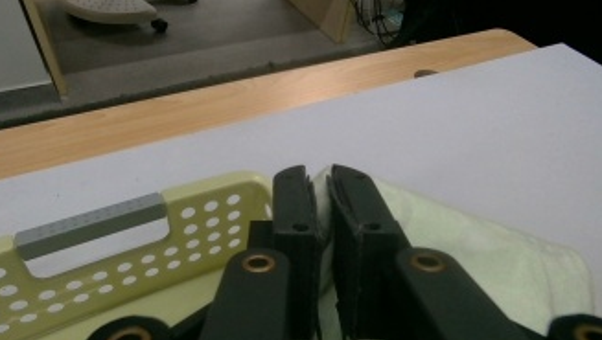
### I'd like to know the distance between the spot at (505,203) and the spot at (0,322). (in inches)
Approximately 16.0 inches.

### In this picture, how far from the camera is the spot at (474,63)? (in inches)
About 24.1 inches from the camera.

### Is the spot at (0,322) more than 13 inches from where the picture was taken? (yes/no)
no

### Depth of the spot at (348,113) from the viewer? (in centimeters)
45.2 centimeters or so.

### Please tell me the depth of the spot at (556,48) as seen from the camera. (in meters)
I'd say 0.635 meters.

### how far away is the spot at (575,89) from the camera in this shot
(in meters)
Roughly 0.555 meters.

